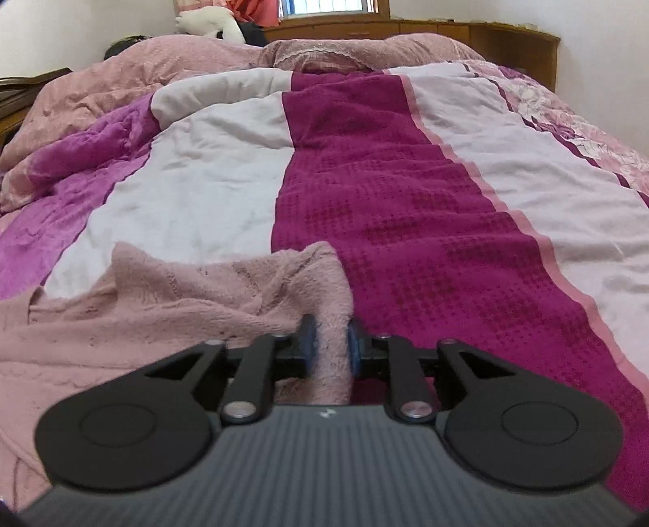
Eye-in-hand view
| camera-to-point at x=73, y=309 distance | 154 millimeters |
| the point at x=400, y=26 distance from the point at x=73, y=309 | 2336 millimeters |
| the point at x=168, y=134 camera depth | 468 millimeters |
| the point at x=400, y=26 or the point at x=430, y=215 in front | the point at x=430, y=215 |
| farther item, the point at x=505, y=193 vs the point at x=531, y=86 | the point at x=531, y=86 |
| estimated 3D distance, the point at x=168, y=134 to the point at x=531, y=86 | 750 millimeters |
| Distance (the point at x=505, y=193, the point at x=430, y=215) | 82 millimeters |
